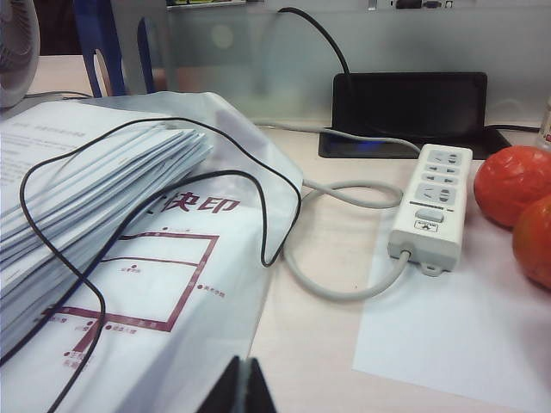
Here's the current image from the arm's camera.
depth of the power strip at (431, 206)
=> About 0.354 m.
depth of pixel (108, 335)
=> About 0.250 m.
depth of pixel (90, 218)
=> About 0.305 m.
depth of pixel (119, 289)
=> About 0.283 m.
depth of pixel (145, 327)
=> About 0.256 m.
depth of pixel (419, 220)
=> About 0.335 m.
